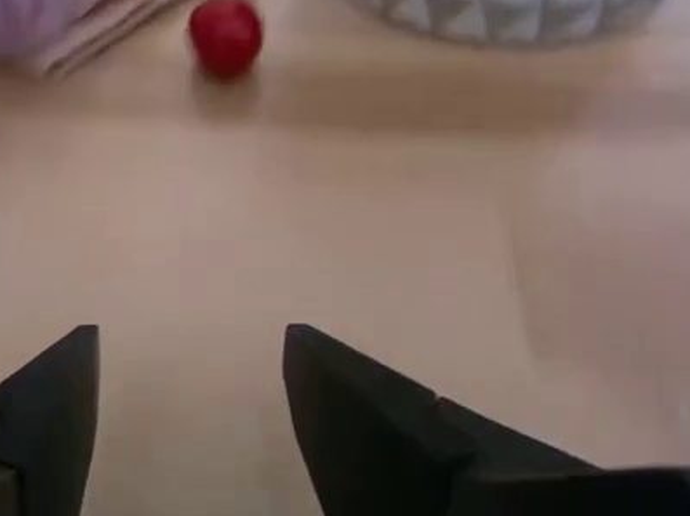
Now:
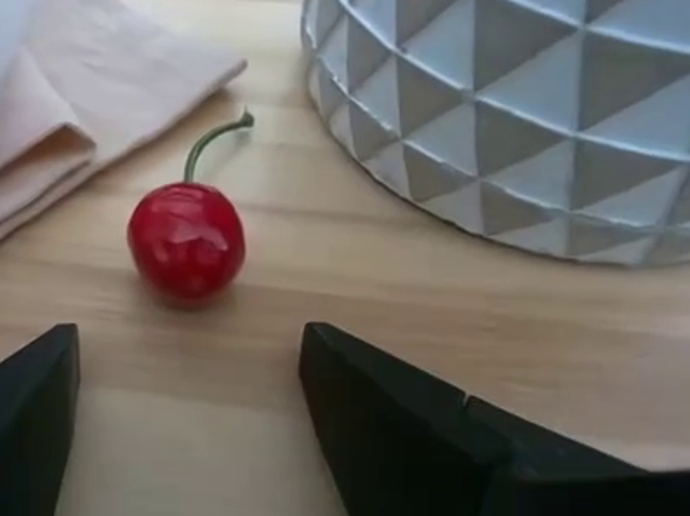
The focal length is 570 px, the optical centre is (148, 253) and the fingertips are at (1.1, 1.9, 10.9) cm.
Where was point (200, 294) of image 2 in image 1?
[234, 72]
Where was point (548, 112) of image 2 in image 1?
out of view
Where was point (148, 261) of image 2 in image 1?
[200, 46]
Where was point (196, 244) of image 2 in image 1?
[231, 33]
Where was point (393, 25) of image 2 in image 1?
out of view
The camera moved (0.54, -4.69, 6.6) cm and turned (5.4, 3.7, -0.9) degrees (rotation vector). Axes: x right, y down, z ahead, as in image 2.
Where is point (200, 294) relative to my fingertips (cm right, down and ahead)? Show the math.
Match in image 1: (234, 72)
Lens distortion: small
With the camera's turn undone = (234, 72) rotated by (-5.4, -3.7, 0.9) degrees = (197, 132)
Parallax in y = 132 - 294 = -162 px
Pixels from centre = 132 - 253 = -121 px
Depth = (focal length · move down - pixels from centre · move ahead) / parallax = (570 · (-4.69) - (-121) · 6.6) / (-162) = (-2673.3 - (-798.6)) / (-162) = -1874.7 / (-162) = 11.6 cm
Right of the camera = (x - centre x) · depth / focal length = (200 - 148) · 11.6 / 570 = 1.1 cm
Down from the camera = (y - centre y) · depth / focal length = (294 - 253) · 11.6 / 570 = 0.8 cm
Offset = (right, down, depth) - fingertips = (1.1, 0.8, 11.6) - (1.1, 1.9, 10.9) = (0.0, -1.1, 0.7) cm
Between the fingers? maybe
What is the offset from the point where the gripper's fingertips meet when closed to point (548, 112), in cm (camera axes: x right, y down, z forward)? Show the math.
Match in image 1: out of view, so can't triangulate
Depth ≈ 9.8 cm
Right of the camera = (x - centre x) · depth / focal length = (548 - 148) · 9.8 / 570 = 6.9 cm
Down from the camera = (y - centre y) · depth / focal length = (112 - 253) · 9.8 / 570 = -2.4 cm
Offset = (right, down, depth) - fingertips = (6.9, -2.4, 9.8) - (1.1, 1.9, 10.9) = (5.8, -4.3, -1.1) cm
Between the fingers? no
